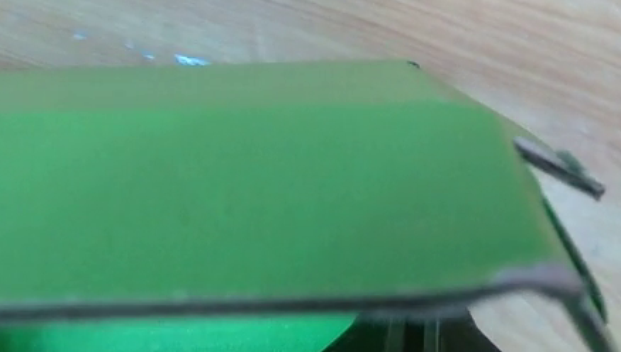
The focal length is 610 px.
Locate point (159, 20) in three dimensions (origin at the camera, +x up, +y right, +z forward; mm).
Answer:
(36, -34, 154)

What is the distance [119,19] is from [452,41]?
0.079m

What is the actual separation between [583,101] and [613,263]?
4.3 centimetres

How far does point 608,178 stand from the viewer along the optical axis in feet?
0.479

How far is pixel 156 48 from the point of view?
0.509ft

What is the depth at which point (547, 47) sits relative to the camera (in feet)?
0.473

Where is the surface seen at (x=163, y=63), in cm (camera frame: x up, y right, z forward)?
(2.7, -3.4, 15.6)

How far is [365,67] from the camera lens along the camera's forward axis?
0.140 meters

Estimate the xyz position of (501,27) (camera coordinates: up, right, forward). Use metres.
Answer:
(0.036, 0.046, 0.145)

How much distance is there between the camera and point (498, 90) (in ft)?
0.482

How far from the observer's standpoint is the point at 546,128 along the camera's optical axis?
146mm

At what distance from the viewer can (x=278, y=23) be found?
15.1cm

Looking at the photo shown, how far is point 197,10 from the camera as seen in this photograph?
0.502 feet

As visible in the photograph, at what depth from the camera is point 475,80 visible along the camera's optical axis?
5.79 inches

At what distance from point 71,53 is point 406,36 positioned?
0.261 feet
